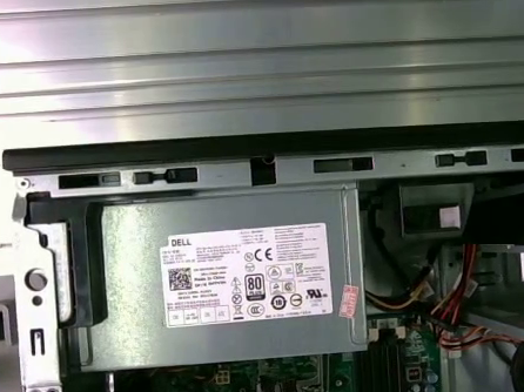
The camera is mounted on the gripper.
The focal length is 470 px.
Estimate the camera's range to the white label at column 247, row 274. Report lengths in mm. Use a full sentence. The camera sees the white label at column 247, row 274 at a depth of 216 millimeters.
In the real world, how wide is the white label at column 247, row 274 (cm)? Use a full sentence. The width across the white label at column 247, row 274 works out to 4.2 centimeters.
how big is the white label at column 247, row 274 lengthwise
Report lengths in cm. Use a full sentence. The overall length of the white label at column 247, row 274 works out to 7.7 centimeters.
